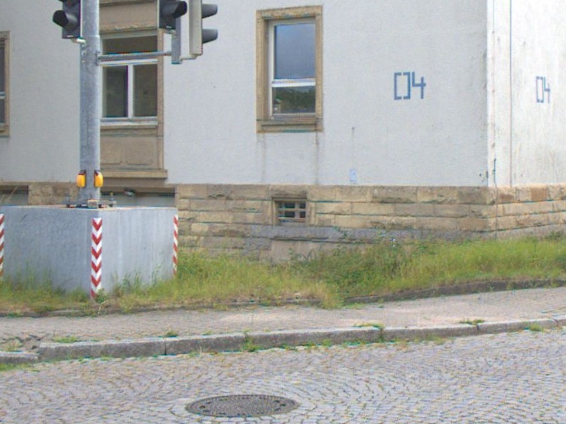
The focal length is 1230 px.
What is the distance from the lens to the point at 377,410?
8.03 meters

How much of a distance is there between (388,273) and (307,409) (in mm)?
11798

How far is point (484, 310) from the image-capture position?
13824 millimetres

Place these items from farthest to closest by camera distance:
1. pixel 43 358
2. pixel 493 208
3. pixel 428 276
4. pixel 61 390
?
pixel 493 208, pixel 428 276, pixel 43 358, pixel 61 390

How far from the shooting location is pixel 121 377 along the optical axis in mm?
9631

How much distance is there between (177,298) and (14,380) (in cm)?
391

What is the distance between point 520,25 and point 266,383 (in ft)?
47.7

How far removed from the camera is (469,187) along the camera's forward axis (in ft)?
70.4

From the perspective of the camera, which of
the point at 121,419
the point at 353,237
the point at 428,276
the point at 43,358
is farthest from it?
the point at 353,237

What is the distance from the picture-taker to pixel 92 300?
1313cm

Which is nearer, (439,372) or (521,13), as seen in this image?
(439,372)

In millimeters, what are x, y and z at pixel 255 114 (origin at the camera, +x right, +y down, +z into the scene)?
(-518, -1819, 24063)

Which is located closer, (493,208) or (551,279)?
(551,279)

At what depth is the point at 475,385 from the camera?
877cm

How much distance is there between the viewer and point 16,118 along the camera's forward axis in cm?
2785

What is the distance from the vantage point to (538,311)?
13.8 metres

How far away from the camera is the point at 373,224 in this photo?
22509 mm

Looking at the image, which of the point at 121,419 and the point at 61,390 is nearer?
the point at 121,419

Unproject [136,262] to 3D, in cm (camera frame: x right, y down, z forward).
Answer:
(-160, 52, 1370)

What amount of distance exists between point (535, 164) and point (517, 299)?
8.26 m

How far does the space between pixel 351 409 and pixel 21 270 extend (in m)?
6.58

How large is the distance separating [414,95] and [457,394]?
1393 centimetres

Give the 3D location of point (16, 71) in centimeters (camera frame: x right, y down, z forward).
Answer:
(-593, -301, 2781)
